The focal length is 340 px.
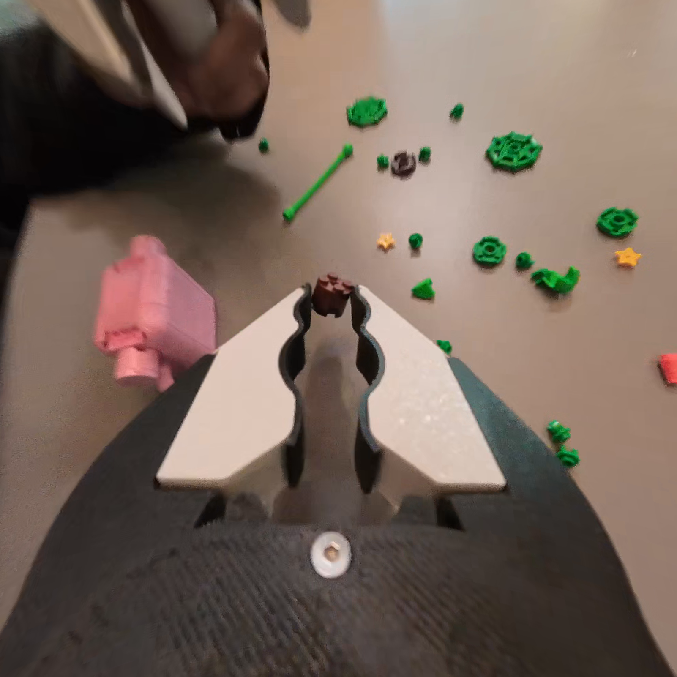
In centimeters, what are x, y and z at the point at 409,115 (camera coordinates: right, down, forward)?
(4.9, -15.6, 22.9)

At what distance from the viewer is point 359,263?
0.632 ft

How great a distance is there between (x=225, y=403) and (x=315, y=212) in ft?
0.54

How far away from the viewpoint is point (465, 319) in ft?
0.56

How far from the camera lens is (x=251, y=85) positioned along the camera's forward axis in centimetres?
17.2

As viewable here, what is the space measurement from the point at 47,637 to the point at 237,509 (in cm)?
2.7

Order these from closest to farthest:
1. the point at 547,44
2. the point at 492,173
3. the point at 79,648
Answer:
the point at 79,648 < the point at 492,173 < the point at 547,44

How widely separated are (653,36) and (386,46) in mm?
177

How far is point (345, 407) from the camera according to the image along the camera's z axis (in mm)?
165

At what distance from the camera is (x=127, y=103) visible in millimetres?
219

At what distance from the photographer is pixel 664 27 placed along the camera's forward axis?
21.5 cm

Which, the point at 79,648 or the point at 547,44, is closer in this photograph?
the point at 79,648

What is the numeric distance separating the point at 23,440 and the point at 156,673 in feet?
0.70

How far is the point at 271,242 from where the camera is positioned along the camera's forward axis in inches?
8.24

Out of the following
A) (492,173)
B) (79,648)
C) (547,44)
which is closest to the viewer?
(79,648)

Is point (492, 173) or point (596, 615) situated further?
point (492, 173)

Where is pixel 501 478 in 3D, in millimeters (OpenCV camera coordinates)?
(31, 26, 66)

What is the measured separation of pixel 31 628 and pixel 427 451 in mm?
66

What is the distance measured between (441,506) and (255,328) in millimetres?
69

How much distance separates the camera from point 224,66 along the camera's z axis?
15.6 cm

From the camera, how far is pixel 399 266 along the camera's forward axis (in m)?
0.19

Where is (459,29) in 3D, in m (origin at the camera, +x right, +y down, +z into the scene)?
(0.094, -0.241, 0.253)
